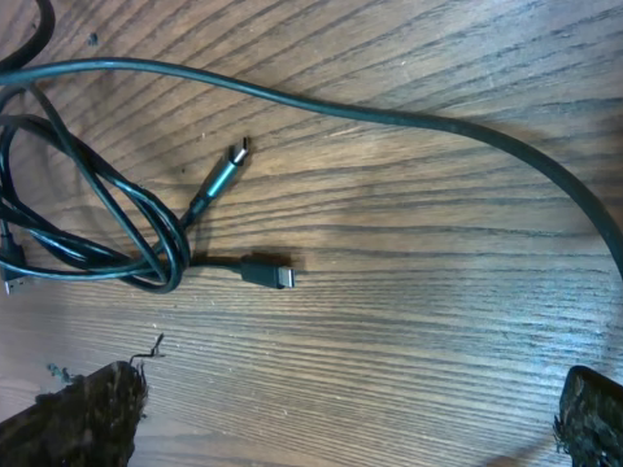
Along where the gripper points, the separation between its tips and the small plug located at x=14, y=283 is 21.5 centimeters.
Seen from the wrist camera, the small plug located at x=14, y=283 is offset from the fingertips by 27.9 centimeters left.
